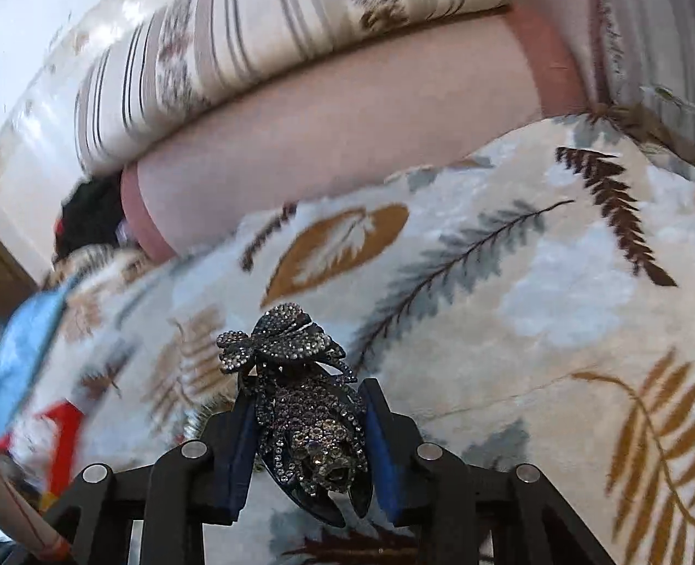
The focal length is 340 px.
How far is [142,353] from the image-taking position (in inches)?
12.64

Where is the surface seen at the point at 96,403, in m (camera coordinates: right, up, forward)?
(-0.280, -0.136, 0.283)

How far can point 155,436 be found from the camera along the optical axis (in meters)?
0.230

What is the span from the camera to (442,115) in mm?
382

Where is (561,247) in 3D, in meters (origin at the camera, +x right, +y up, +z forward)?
(0.163, 0.028, 0.217)

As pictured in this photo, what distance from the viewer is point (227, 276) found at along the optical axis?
0.369 meters

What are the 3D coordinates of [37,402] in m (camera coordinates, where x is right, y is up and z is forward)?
(-0.477, -0.183, 0.328)

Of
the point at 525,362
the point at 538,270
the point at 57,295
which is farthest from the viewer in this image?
the point at 57,295

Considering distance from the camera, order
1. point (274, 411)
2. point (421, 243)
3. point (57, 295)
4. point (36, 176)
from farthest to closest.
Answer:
point (36, 176)
point (57, 295)
point (421, 243)
point (274, 411)

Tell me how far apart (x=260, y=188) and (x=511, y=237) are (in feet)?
1.132

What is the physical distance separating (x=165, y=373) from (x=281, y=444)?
9.75 inches

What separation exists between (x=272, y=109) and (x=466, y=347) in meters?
0.379

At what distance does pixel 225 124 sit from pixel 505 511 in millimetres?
496

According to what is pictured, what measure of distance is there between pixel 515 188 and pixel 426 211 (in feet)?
0.313

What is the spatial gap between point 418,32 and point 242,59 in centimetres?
22.4

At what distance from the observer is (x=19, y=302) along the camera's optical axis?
0.830 metres

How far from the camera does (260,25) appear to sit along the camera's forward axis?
0.313m

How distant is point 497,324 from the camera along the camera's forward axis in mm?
198

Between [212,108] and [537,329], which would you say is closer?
[537,329]

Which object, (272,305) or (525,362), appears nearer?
(525,362)

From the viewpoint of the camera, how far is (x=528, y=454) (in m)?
0.137

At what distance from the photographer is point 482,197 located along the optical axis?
11.82 inches

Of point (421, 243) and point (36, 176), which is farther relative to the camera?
point (36, 176)
